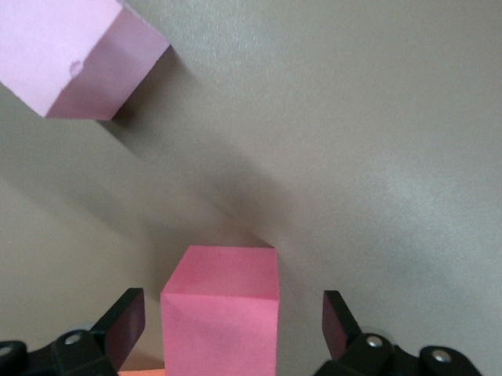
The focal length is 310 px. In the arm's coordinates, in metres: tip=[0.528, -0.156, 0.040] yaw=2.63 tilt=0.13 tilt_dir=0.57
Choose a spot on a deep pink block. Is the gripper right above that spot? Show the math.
Deep pink block: pixel (223, 305)
Where the gripper would land: (234, 306)
Gap right in the image: about -0.003 m
Gap up in the image: about 0.007 m
Image right, in the arm's axes = (cos(yaw), sin(yaw)) = (cos(2.63), sin(2.63)) = (-0.872, 0.490)
Image up, in the arm's axes = (-sin(yaw), cos(yaw)) = (-0.490, -0.872)
Move = gap right * image right + gap up * image up = -0.003 * (-0.872, 0.490) + 0.007 * (-0.490, -0.872) = (-0.001, -0.008) m
New position = tip + move = (0.528, -0.156) + (-0.001, -0.008) = (0.527, -0.164) m
Length of the move = sqrt((-0.001)^2 + (-0.008)^2) = 0.008 m
Lined up (within 0.02 m)? 0.008 < 0.02, so yes
